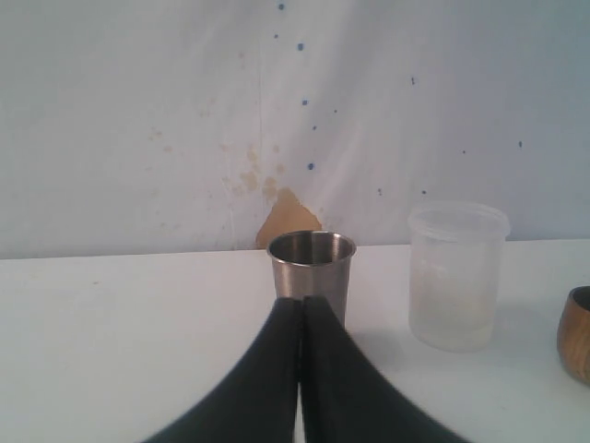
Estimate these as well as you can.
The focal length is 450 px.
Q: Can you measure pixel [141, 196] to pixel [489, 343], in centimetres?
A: 53 centimetres
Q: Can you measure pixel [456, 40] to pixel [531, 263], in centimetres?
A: 34 centimetres
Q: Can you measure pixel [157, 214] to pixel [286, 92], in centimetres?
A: 28 centimetres
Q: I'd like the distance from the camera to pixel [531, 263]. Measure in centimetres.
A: 68 centimetres
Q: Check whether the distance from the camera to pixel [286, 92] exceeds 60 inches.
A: No
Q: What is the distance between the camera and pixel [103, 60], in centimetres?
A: 65 centimetres
